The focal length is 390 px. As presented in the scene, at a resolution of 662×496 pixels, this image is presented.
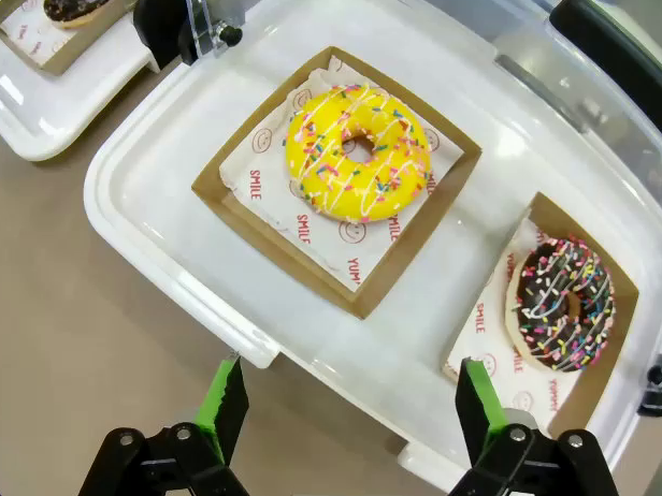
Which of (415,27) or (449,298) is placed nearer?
(449,298)

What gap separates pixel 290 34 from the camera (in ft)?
0.90

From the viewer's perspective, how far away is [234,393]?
5.01 inches

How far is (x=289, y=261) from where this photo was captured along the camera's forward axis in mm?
238

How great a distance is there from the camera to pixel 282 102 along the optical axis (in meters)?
0.24

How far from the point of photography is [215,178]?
0.23 metres

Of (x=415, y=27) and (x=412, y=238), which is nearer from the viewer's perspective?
(x=412, y=238)

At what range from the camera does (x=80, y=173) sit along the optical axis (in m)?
0.24

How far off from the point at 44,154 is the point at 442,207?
279 millimetres

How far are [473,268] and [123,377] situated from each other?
25.1 centimetres

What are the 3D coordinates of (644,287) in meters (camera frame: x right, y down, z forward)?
(0.282, 0.033, 0.267)

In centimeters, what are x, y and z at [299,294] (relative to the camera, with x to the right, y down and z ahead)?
(-2.0, 2.9, 24.1)

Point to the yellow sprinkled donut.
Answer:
(357, 151)

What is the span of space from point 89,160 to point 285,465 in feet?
0.85

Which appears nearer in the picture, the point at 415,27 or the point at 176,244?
the point at 176,244

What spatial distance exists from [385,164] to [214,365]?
16.4cm

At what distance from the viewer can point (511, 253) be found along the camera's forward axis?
0.25 m

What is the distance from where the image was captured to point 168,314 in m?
0.23
